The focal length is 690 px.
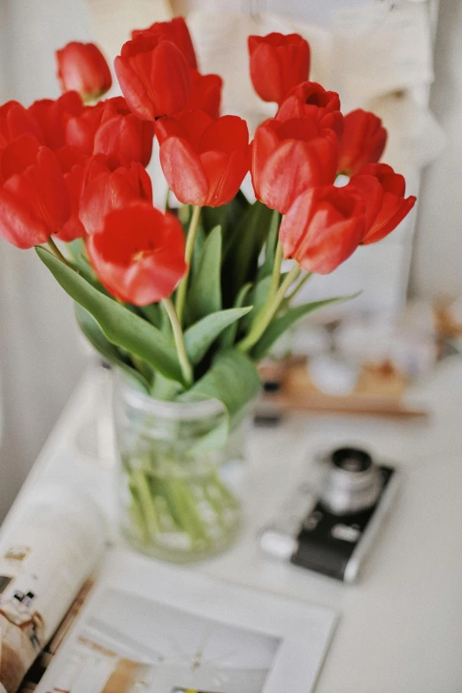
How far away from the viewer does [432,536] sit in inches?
27.6

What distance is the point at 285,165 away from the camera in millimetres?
411

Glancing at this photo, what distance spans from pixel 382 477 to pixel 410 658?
0.19m

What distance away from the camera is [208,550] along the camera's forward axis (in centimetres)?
68

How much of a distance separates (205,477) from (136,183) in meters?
0.32

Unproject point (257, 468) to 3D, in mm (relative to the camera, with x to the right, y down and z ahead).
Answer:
(30, 141, 791)

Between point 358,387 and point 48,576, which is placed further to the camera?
point 358,387

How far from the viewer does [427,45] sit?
0.75 meters

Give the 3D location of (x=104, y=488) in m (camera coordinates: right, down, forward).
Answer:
(-0.14, 0.16, 0.76)

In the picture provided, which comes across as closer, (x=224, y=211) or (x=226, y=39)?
(x=224, y=211)

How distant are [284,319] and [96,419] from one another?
14.4 inches

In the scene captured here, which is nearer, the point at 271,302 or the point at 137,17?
the point at 271,302

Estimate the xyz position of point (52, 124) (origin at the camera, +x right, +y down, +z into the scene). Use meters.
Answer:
(-0.13, -0.16, 0.50)

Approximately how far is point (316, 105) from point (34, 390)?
0.68 metres

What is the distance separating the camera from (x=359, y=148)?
1.72 ft

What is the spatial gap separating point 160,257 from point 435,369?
2.08ft

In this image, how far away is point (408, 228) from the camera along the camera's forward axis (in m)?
0.89

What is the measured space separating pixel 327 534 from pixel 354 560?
37mm

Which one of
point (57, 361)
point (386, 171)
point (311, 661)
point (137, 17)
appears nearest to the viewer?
point (386, 171)

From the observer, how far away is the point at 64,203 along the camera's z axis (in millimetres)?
434

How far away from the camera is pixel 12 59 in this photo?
2.60ft

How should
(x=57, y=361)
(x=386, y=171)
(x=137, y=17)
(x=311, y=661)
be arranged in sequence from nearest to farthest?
(x=386, y=171)
(x=311, y=661)
(x=137, y=17)
(x=57, y=361)

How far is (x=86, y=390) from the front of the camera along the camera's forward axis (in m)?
0.91
